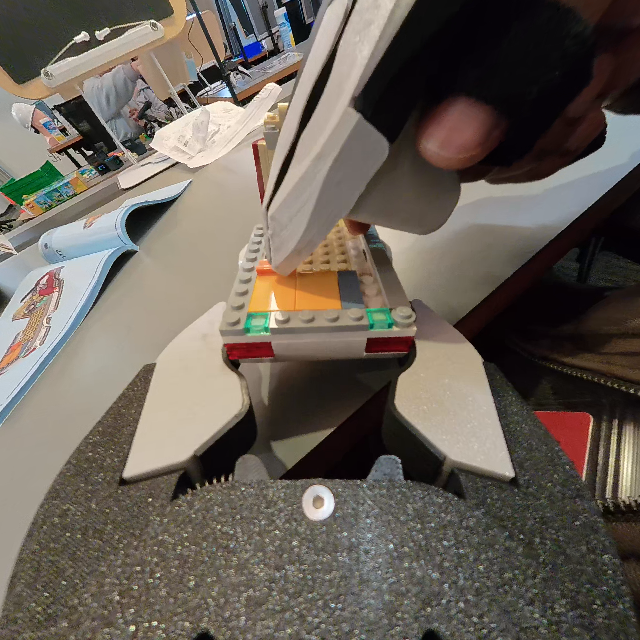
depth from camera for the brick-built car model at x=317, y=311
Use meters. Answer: 0.091m
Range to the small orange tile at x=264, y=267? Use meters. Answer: 0.108m
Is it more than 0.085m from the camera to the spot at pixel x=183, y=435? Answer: no
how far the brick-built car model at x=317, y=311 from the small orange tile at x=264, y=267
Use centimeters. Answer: 3.2cm
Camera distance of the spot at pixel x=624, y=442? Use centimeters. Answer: 9.1cm
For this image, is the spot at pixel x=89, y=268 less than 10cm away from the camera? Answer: no
